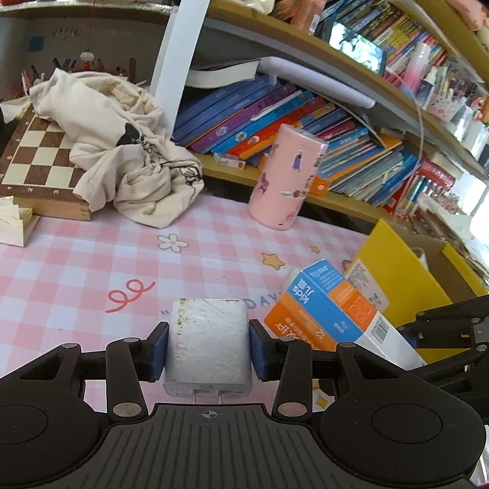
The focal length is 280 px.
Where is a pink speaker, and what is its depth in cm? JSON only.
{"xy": [285, 180], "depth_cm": 41.3}
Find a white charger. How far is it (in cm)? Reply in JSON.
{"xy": [207, 344], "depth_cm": 13.1}
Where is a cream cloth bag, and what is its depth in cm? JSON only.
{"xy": [131, 157], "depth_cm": 33.4}
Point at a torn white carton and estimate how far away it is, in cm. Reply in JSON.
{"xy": [2, 221], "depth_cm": 25.3}
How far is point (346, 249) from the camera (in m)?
0.498
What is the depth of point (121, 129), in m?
0.313
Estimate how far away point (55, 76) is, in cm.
25.2
